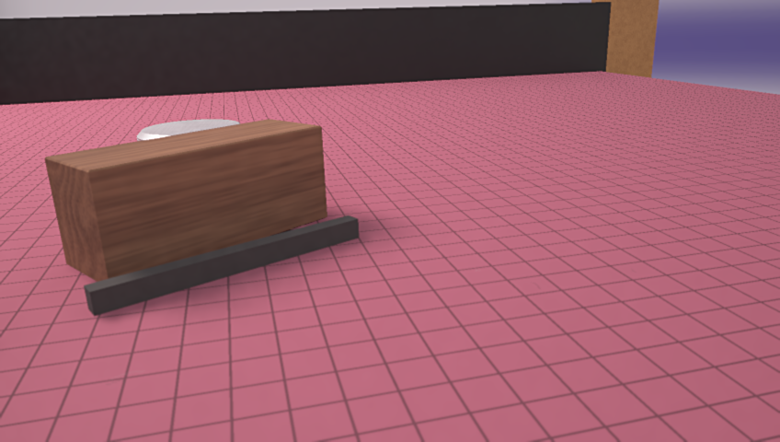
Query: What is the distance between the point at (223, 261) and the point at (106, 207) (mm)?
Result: Roughly 57 mm
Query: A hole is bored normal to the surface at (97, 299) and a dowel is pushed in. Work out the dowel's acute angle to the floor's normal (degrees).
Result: Roughly 90 degrees
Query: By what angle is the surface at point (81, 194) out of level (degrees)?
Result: Roughly 90 degrees
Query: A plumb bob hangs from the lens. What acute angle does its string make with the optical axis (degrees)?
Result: Roughly 72 degrees
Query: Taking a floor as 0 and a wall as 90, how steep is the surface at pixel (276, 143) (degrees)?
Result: Roughly 90 degrees
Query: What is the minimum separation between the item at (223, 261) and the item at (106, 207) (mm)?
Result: Roughly 14 mm
